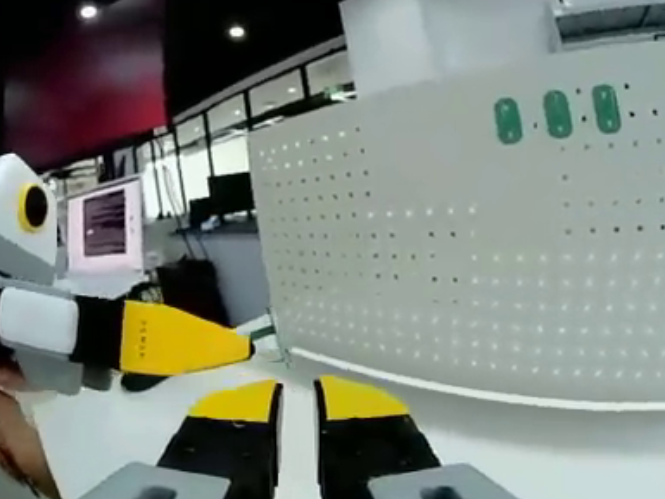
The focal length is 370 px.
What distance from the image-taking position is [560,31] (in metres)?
1.642

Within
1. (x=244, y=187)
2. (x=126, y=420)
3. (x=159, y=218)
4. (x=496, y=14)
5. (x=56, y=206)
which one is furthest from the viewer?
(x=159, y=218)

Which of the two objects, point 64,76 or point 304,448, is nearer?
point 304,448

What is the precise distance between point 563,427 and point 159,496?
15.96 inches

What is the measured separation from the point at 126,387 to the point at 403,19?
2826 mm

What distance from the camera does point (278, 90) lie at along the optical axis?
4.139 m

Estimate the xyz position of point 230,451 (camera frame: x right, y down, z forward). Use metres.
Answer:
(-0.020, 0.044, 0.068)

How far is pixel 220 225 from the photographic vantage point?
109.82 inches

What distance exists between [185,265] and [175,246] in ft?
1.353

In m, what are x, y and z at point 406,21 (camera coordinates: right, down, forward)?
(0.601, -1.686, 2.317)

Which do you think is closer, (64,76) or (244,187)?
(64,76)

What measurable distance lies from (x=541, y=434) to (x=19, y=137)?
4.041 feet

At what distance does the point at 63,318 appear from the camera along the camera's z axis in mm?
100

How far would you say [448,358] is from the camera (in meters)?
0.420

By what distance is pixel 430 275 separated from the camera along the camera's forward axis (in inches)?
16.15

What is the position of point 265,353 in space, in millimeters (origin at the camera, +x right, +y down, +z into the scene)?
(-114, 183, 612)

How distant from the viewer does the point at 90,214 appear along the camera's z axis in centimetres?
80.4

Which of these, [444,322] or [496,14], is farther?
[496,14]

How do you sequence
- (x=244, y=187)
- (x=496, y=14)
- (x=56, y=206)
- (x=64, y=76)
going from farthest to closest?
(x=244, y=187) → (x=496, y=14) → (x=64, y=76) → (x=56, y=206)

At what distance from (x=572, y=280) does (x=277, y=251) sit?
42.0 centimetres

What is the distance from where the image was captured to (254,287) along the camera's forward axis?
2382 millimetres

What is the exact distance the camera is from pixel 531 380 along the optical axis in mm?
356

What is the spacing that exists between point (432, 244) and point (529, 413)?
0.766 ft
